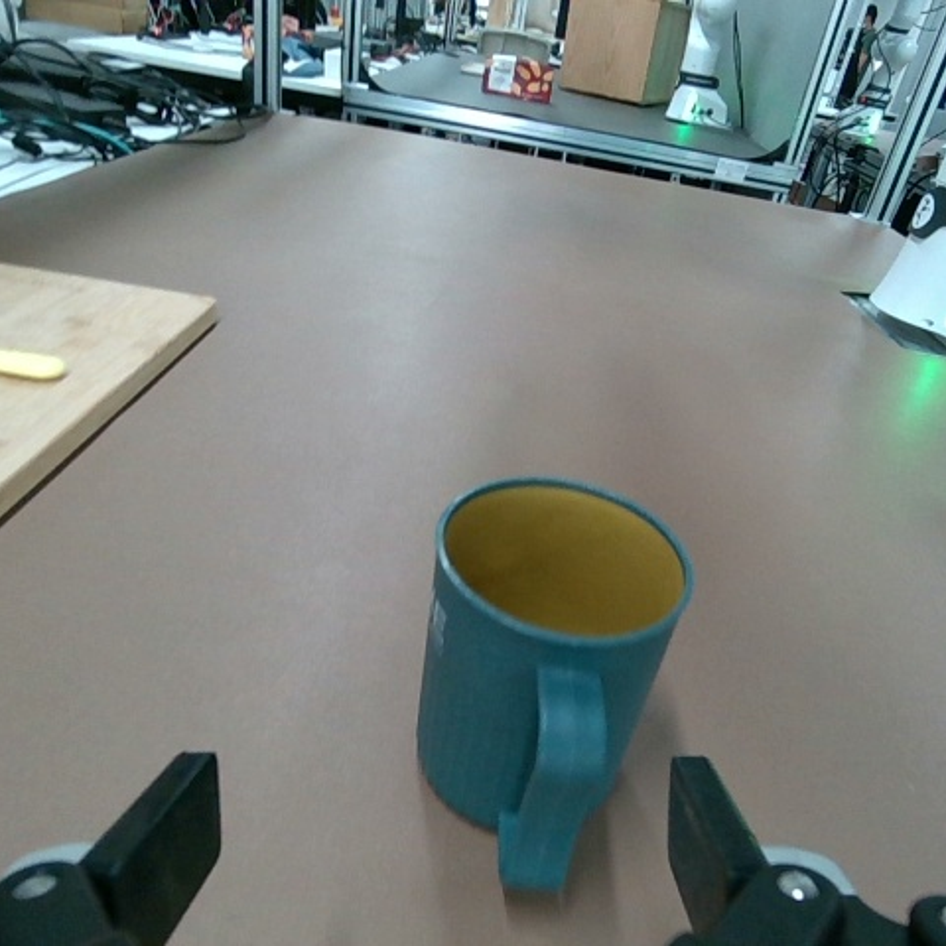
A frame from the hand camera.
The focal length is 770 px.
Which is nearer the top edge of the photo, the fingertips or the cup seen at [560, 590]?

the cup seen at [560, 590]

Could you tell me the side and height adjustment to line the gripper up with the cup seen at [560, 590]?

right 34 millimeters / up 12 millimeters

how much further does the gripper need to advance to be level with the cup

120 millimeters

